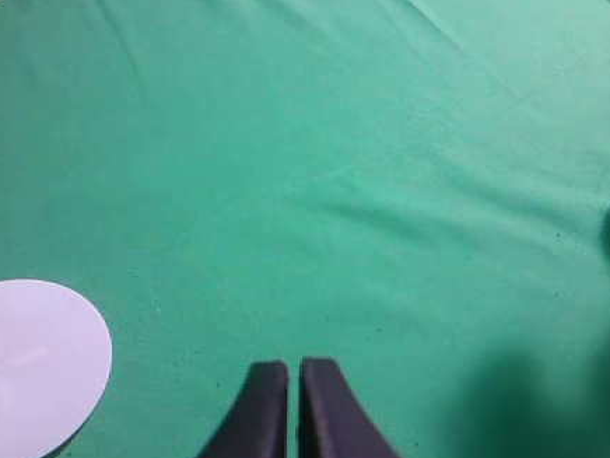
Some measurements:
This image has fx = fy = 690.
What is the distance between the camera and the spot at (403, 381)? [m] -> 0.351 metres
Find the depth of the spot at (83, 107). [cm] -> 52.5 centimetres
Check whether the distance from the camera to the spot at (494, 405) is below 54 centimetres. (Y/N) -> Y
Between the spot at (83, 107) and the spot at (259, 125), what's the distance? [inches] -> 5.6 inches
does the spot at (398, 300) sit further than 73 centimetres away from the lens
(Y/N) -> N
